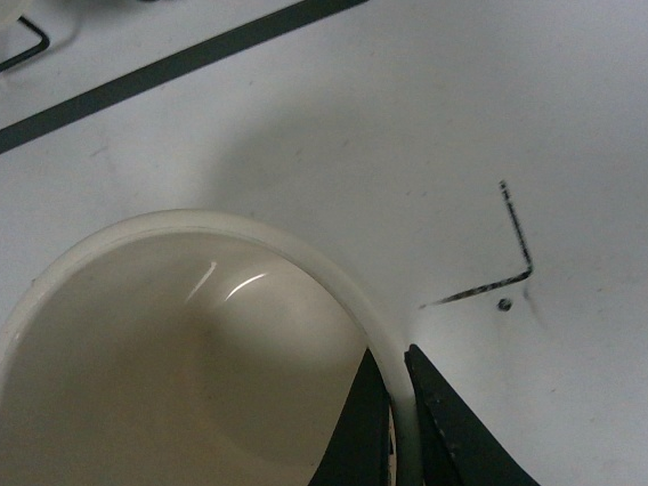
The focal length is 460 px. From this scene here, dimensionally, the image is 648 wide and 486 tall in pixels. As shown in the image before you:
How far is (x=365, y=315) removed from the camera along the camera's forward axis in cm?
8.4

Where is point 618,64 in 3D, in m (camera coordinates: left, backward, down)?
(-0.104, -0.157, -0.063)

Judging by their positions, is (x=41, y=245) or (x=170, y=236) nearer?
(x=170, y=236)

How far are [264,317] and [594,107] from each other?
137mm

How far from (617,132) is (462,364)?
0.098 meters

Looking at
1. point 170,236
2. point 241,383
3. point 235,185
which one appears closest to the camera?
point 170,236

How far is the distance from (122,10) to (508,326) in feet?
0.666

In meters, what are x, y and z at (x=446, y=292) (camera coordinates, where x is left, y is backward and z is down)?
(-0.044, -0.163, 0.018)

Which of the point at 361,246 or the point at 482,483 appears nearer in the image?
the point at 482,483

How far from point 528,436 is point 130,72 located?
21.1cm

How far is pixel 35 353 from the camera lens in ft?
0.339

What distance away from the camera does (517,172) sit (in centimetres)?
16.1

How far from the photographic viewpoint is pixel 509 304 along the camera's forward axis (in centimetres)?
15.8

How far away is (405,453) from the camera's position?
0.263 ft

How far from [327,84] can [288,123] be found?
22mm

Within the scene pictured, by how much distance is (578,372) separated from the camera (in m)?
0.151

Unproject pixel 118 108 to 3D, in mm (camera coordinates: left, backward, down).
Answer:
(89, -200, -58)

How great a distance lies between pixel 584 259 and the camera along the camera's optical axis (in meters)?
0.154

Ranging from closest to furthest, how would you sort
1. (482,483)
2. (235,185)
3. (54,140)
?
1. (482,483)
2. (235,185)
3. (54,140)

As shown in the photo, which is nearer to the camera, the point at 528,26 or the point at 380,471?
the point at 380,471

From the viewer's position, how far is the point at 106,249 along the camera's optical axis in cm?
9.2

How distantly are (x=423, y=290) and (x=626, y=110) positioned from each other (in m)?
0.095

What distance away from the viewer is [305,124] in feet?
0.592
